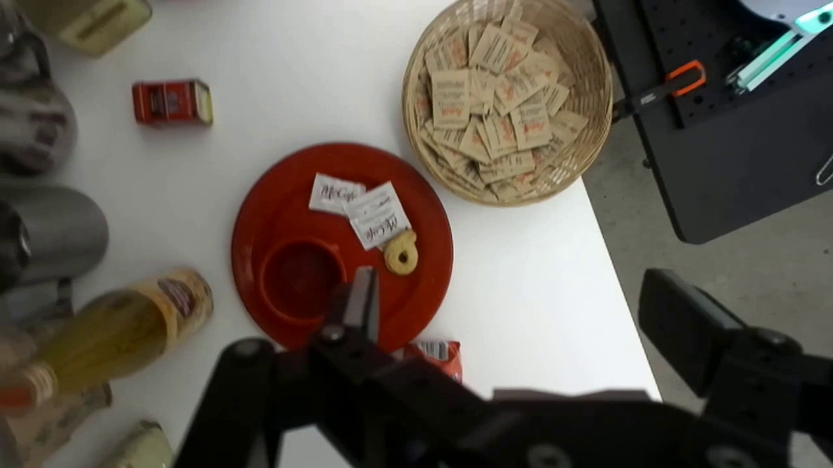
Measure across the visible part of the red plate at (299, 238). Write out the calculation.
Actual size ≈ 26.8 cm
Edge pixels: (231, 244), (452, 249)
Size in the image = √((452 - 231)² + (249 - 244)²) = 221 px
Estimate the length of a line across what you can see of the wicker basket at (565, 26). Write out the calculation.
Actual size ≈ 23.8 cm
Edge pixels: (403, 103), (612, 103)
Size in the image = 612 - 403 = 209 px
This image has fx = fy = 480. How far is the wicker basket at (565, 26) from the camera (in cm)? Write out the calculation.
Depth = focal length · actual size / size in the image = 480 · 23.8 / 209 = 54.7 cm
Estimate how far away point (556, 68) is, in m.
0.561
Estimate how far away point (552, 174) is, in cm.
55.8
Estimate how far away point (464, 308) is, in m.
0.606
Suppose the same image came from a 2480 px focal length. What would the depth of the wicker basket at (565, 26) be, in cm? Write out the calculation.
Depth = focal length · actual size / size in the image = 2480 · 23.8 / 209 = 282.4 cm
